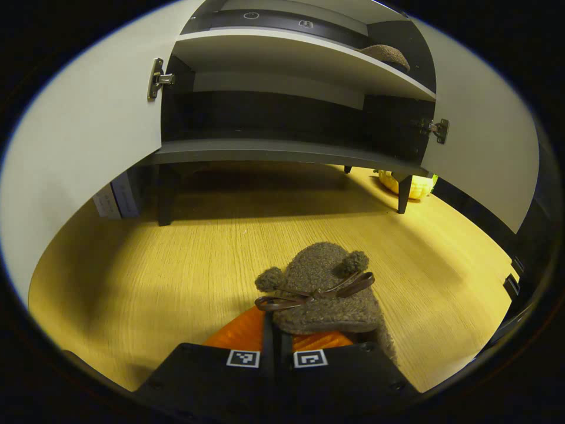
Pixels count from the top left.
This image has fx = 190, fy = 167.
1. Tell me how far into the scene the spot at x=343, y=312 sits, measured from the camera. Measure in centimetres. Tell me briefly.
The depth of the spot at x=343, y=312 is 9.1 centimetres.
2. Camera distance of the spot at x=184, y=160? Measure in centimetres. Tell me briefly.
The spot at x=184, y=160 is at a depth of 18.9 centimetres.
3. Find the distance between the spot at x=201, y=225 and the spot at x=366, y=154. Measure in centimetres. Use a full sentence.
The direct distance between the spot at x=201, y=225 and the spot at x=366, y=154 works out to 29.2 centimetres.
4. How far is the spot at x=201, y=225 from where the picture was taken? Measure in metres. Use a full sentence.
Looking through the camera, the spot at x=201, y=225 is about 0.256 metres away.
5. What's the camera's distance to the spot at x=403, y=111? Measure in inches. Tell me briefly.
The depth of the spot at x=403, y=111 is 12.4 inches.
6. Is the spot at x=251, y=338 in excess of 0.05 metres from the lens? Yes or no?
yes
